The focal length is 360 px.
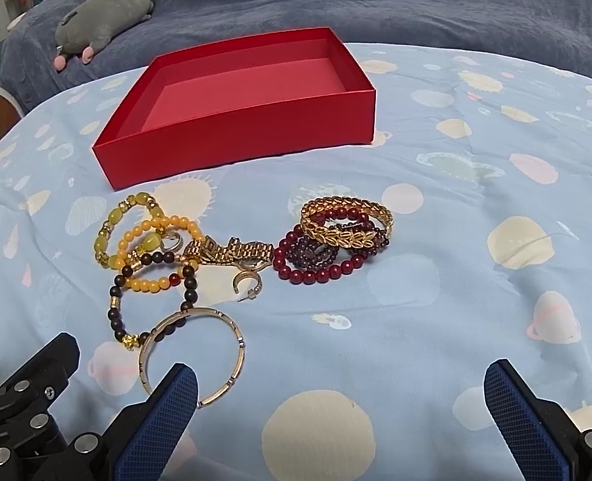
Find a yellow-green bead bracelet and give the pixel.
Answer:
(104, 238)

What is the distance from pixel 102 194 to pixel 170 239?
0.377 feet

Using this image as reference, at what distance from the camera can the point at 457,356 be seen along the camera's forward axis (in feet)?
0.529

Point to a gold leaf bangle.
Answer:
[345, 223]

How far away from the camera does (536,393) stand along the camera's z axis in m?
0.132

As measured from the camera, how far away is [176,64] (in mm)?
436

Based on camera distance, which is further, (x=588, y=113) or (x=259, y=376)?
(x=588, y=113)

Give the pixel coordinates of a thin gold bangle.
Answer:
(241, 348)

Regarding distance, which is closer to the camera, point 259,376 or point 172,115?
point 259,376

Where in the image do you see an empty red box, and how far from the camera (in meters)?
(247, 128), 0.272 meters

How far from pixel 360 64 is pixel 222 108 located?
201 millimetres

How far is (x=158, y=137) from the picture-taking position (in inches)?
10.58

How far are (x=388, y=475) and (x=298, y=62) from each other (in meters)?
0.473

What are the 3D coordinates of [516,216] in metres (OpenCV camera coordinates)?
(0.153, -0.020, 0.216)

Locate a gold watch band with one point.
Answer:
(230,249)

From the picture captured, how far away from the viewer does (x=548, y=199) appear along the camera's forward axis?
0.757 ft

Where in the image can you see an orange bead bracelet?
(149,284)

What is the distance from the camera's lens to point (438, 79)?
15.39 inches

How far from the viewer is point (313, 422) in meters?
0.151

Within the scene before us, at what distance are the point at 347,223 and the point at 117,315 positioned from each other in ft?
0.533

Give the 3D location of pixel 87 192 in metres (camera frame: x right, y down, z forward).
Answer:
(-0.205, -0.050, 0.306)

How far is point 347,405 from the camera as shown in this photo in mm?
155

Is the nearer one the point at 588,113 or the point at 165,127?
the point at 165,127
